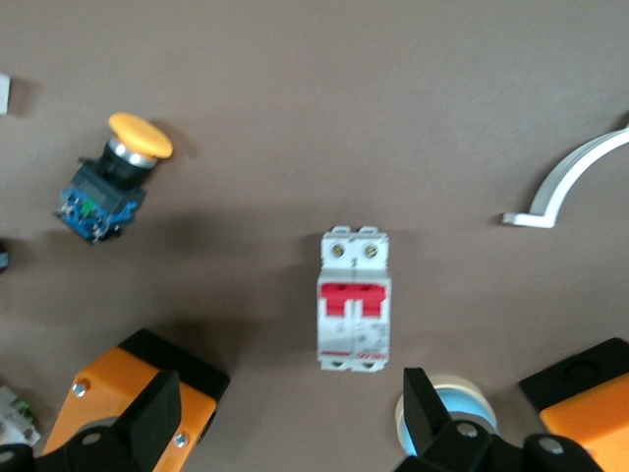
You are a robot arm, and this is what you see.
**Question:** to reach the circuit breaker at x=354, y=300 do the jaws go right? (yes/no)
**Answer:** yes

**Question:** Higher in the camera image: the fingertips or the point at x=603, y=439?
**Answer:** the fingertips

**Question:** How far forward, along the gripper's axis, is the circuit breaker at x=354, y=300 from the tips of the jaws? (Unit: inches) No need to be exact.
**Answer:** 1

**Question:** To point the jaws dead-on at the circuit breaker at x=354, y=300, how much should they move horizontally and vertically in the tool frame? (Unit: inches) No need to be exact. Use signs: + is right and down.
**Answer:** 1, -1

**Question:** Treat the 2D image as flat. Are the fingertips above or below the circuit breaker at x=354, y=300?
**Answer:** below

